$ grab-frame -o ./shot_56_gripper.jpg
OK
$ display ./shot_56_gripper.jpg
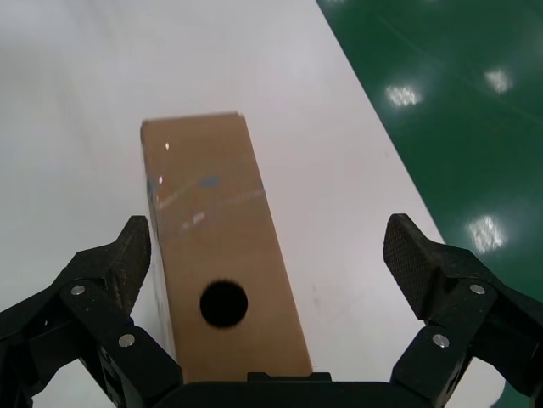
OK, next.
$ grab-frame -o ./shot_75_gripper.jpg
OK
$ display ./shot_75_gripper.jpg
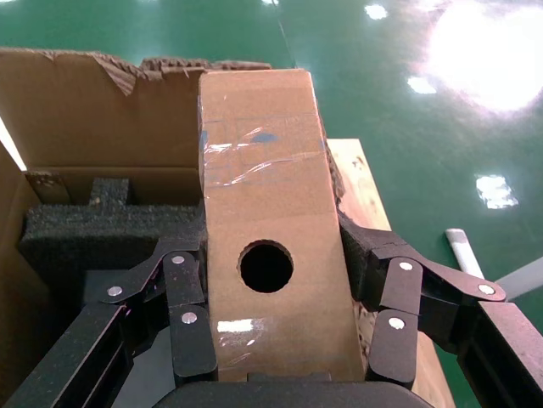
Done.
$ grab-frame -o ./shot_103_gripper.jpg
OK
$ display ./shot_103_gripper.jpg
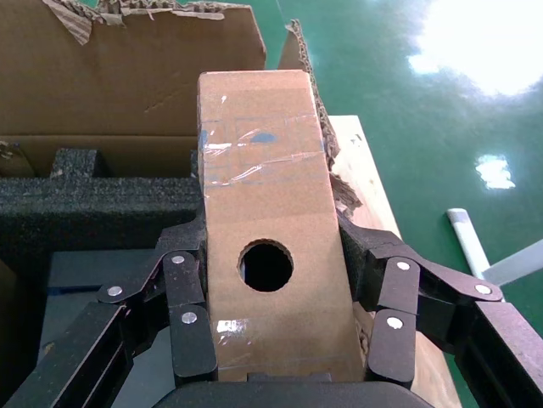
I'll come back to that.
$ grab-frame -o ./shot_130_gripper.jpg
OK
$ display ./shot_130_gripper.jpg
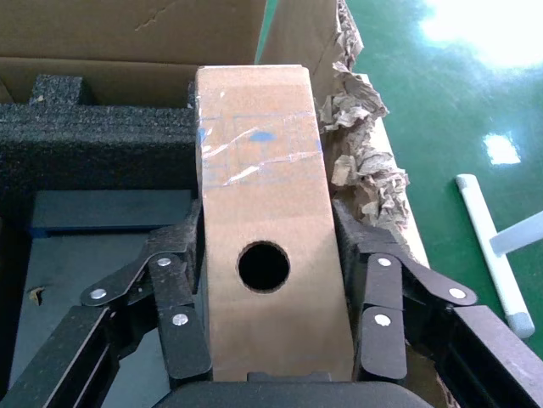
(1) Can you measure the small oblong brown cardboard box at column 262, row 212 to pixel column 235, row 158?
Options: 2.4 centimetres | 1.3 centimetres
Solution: 2.4 centimetres
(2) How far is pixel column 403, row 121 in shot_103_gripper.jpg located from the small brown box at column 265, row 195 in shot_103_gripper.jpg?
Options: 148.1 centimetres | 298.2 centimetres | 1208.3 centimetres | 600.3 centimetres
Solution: 148.1 centimetres
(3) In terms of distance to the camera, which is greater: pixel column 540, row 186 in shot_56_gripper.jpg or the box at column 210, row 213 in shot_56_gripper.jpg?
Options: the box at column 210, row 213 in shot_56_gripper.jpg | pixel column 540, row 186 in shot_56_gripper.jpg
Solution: pixel column 540, row 186 in shot_56_gripper.jpg
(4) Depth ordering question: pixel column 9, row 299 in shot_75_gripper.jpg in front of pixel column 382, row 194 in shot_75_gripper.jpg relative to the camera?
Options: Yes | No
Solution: Yes
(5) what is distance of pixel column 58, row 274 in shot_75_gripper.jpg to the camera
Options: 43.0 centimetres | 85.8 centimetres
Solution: 43.0 centimetres
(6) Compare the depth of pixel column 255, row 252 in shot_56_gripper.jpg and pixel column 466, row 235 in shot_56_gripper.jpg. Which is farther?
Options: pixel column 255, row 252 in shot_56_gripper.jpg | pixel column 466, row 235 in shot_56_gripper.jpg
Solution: pixel column 466, row 235 in shot_56_gripper.jpg
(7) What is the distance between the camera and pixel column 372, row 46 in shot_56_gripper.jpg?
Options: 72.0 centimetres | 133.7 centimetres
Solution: 133.7 centimetres
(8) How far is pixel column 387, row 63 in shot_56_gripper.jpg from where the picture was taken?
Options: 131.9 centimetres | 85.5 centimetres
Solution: 131.9 centimetres
